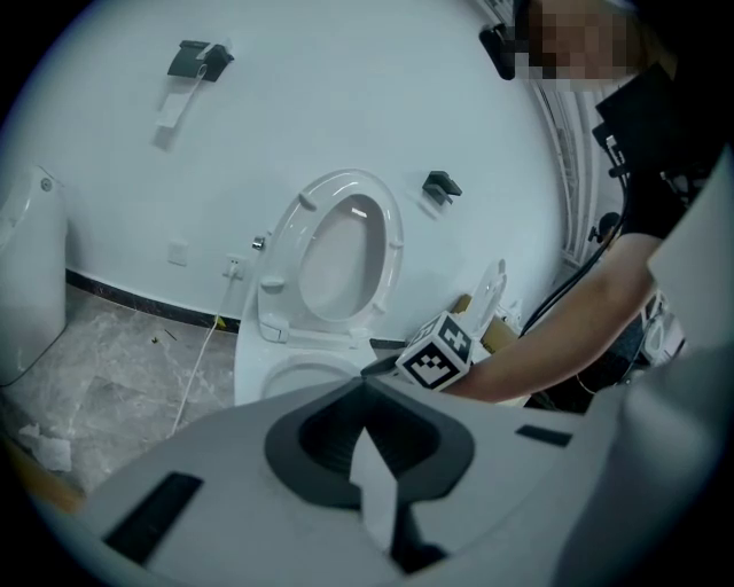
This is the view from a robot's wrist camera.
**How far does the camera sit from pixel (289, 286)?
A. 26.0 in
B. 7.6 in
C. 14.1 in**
C.

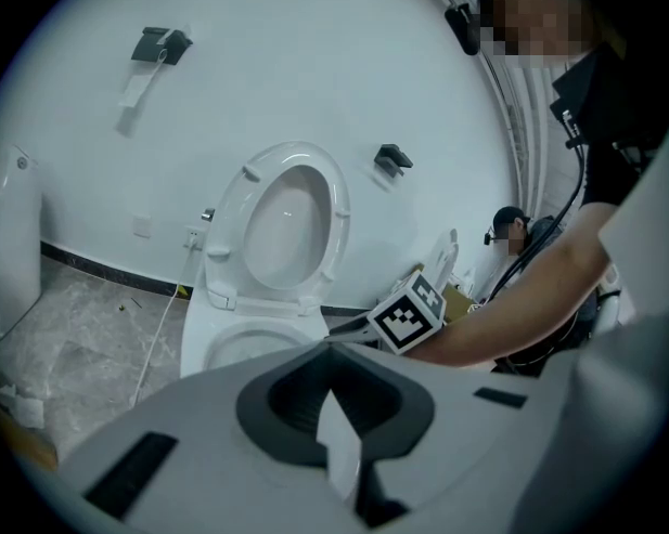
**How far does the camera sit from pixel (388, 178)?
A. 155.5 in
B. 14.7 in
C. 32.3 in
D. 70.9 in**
C.

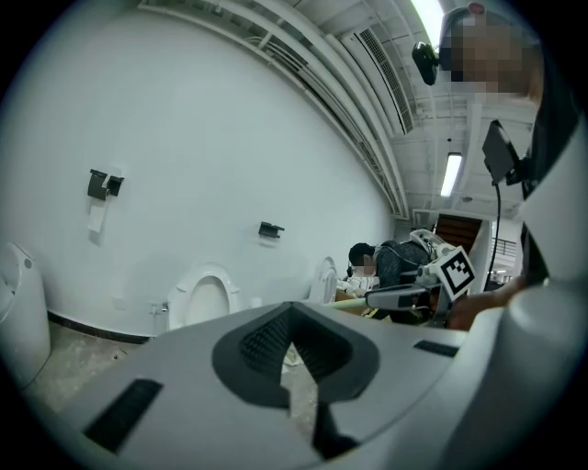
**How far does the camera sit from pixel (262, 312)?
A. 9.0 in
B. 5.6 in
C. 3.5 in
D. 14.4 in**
C.

